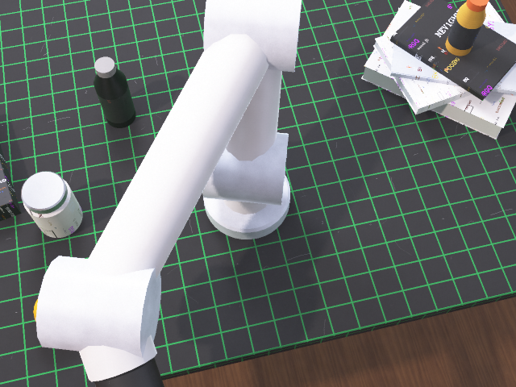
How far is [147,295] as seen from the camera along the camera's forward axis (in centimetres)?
69.8

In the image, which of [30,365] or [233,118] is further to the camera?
[30,365]

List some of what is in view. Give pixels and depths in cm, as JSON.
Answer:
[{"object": "bottle", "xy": [114, 93], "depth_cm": 100.7}]

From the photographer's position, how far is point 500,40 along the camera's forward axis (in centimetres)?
108.5

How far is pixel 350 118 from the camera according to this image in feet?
3.62

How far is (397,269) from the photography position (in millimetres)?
983

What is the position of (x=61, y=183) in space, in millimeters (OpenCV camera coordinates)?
(-279, -14, 932)

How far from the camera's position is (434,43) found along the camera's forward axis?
1.08 meters

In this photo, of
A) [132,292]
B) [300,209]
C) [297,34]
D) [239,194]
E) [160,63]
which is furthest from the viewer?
[160,63]

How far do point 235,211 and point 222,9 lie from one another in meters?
0.33

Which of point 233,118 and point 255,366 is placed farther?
point 255,366

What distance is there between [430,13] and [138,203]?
657 millimetres

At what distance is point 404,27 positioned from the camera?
1096mm

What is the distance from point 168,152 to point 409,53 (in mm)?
529

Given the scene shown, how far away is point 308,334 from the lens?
938 millimetres

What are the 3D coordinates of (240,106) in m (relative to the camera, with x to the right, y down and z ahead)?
(-0.020, -0.102, 0.771)

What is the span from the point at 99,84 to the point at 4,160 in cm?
20.8

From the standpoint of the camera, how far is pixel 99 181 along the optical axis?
104.7 cm
